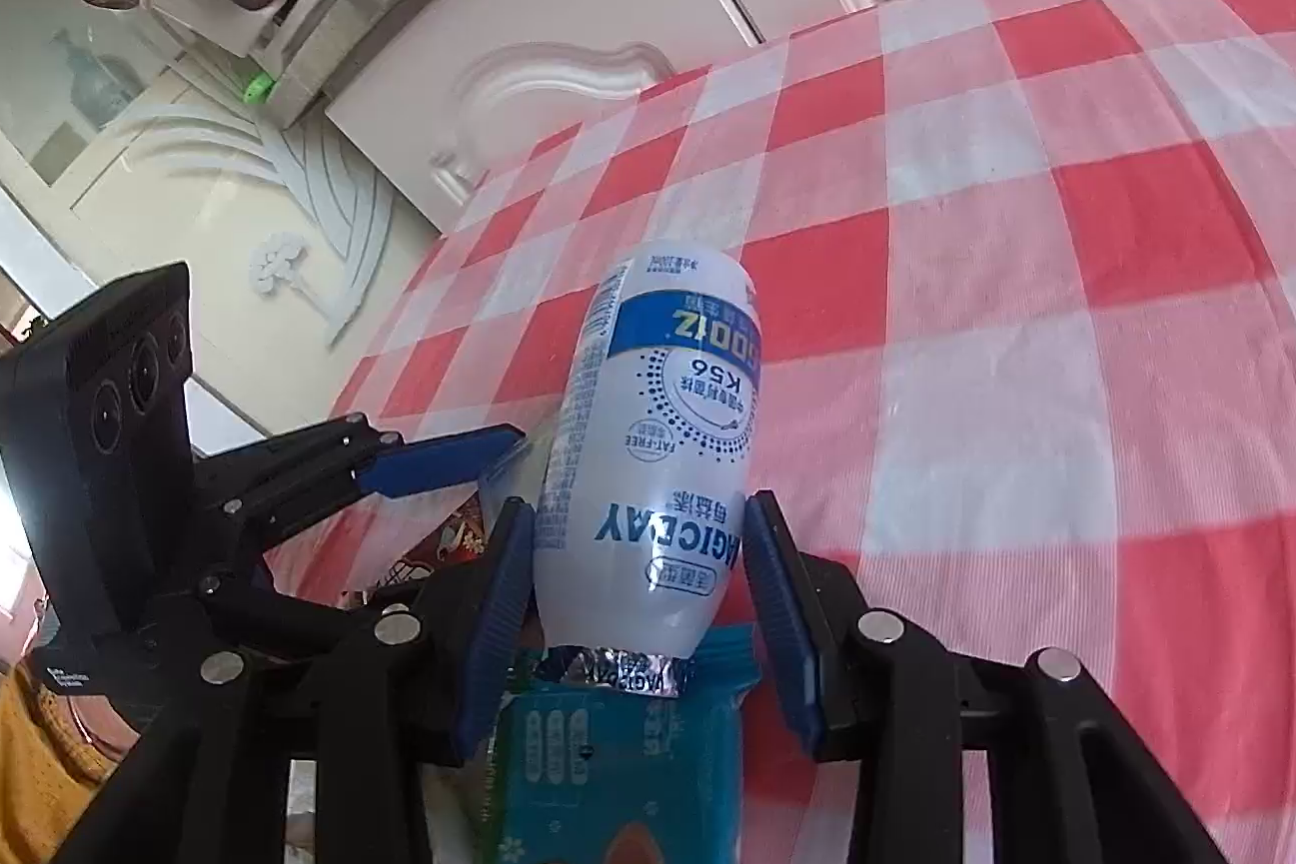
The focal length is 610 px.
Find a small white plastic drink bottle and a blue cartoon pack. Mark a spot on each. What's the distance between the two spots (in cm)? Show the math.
Small white plastic drink bottle: pixel (648, 462), depth ~ 10.7 cm
Blue cartoon pack: pixel (619, 822), depth ~ 9.4 cm
Gap across the image ~ 7.2 cm
Depth gap = 10.7 - 9.4 = 1.3 cm
Total distance = sqrt(gap across the image**2 + depth gap**2) = sqrt(7.2**2 + 1.3**2) = 7.3 cm
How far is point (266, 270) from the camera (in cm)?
54.3
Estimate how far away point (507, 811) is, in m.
0.109
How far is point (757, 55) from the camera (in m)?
0.316
